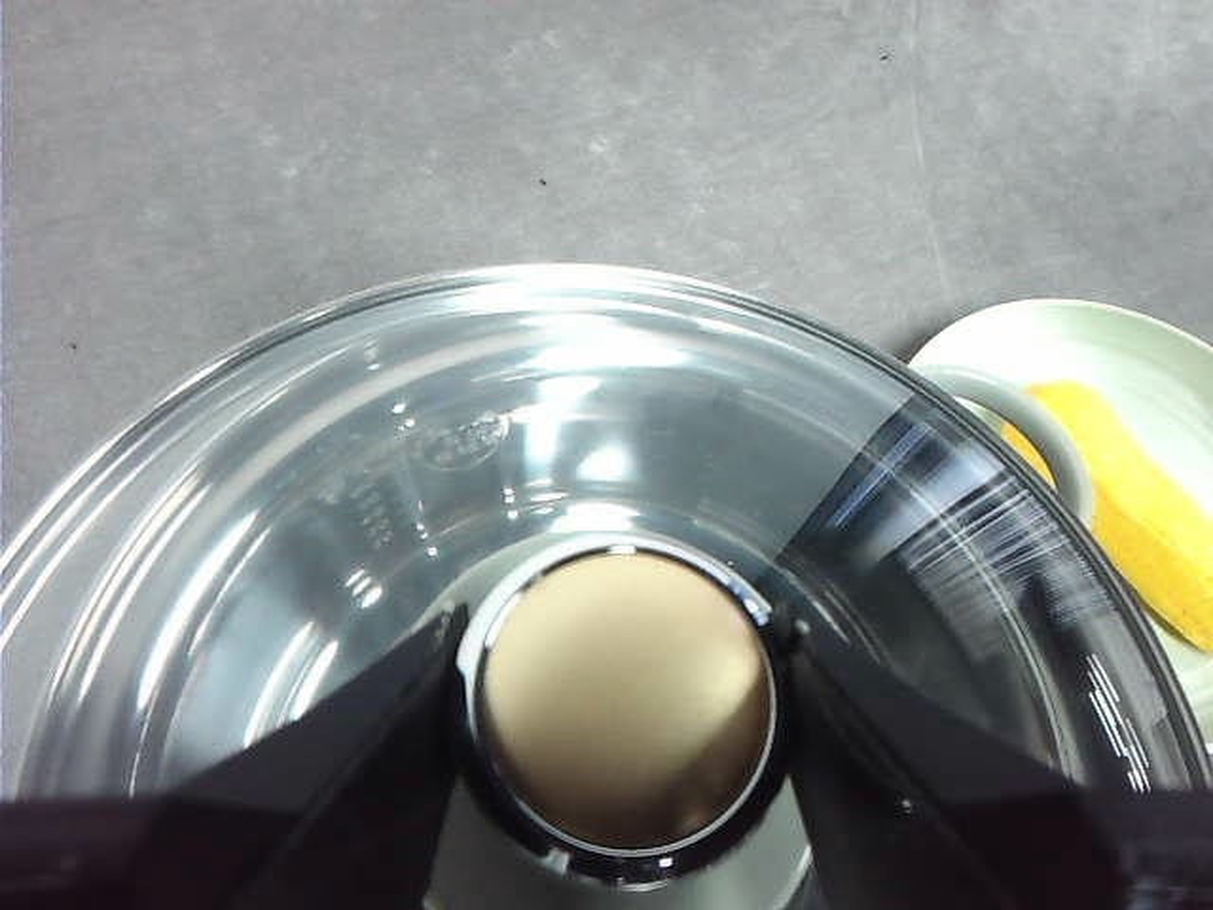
How much jaw opening does the round lid knob require? Answer: around 3.6 centimeters
What is the depth value of the corn? Answer: around 36.1 centimeters
please estimate depth for the round lid knob Answer: around 10.8 centimeters
